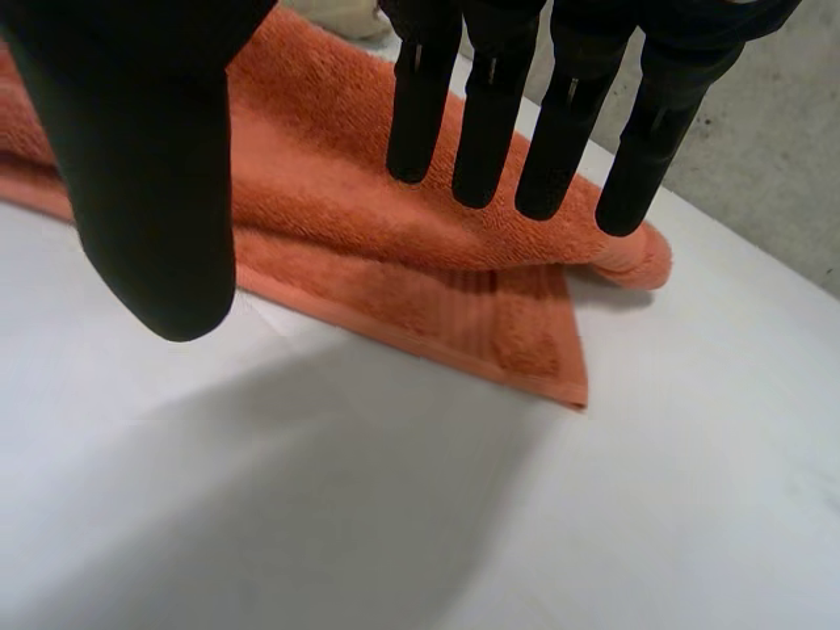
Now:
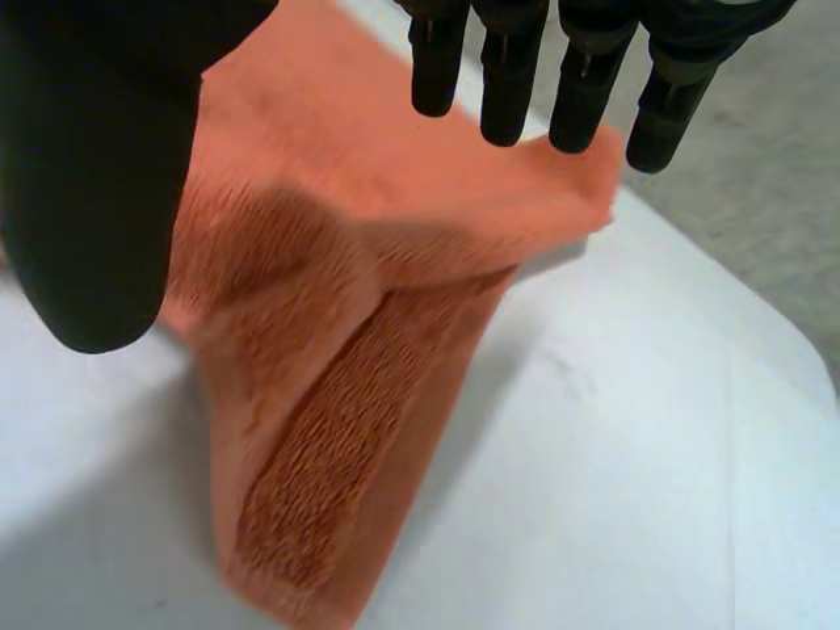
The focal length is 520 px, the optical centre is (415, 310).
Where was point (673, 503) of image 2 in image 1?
out of view
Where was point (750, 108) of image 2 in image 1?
out of view
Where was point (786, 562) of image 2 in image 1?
out of view
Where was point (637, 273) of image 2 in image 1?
out of view
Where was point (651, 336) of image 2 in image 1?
out of view
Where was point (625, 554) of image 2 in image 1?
out of view
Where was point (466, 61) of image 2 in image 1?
hidden
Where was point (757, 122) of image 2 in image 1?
out of view
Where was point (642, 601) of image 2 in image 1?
out of view
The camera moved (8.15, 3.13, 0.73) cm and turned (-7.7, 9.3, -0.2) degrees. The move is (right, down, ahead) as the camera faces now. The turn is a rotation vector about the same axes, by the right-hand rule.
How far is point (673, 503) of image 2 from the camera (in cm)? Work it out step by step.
In image 1: out of view, so can't triangulate
Depth by eye ≈ 23.1 cm
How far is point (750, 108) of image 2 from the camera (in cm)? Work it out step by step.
In image 1: out of view, so can't triangulate
Depth by eye ≈ 49.3 cm
